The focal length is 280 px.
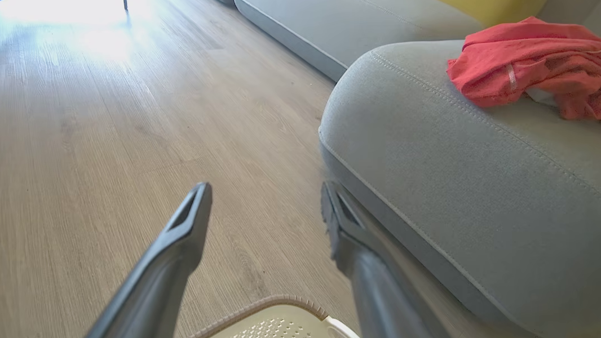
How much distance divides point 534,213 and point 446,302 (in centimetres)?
28.1

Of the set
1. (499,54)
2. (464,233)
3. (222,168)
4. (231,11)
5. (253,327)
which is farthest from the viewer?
(231,11)

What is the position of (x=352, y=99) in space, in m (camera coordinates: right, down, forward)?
(0.104, -0.141, 0.563)

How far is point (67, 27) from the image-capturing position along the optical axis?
0.968 metres

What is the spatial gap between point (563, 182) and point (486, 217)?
105mm

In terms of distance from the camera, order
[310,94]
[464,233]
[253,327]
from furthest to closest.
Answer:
[310,94] → [464,233] → [253,327]

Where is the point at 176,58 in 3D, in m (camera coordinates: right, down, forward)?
(-0.484, -0.435, 1.013)

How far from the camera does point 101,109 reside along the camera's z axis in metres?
0.709

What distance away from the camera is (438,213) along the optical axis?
0.497 m

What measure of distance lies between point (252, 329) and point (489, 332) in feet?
1.621

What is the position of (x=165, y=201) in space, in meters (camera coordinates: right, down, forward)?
(-0.289, 0.071, 0.568)

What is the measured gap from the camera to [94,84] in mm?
773

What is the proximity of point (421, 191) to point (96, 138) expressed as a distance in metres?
0.738

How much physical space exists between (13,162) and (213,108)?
1.655 feet

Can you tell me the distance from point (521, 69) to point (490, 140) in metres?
0.105

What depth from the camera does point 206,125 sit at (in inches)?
30.69

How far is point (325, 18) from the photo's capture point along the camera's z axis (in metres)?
1.033

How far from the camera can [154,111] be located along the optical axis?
0.760m

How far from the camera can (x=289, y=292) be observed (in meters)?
0.511

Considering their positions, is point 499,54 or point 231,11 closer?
point 499,54

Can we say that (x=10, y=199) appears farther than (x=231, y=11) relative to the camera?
No

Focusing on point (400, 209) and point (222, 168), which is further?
point (222, 168)

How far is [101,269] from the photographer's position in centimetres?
44.1
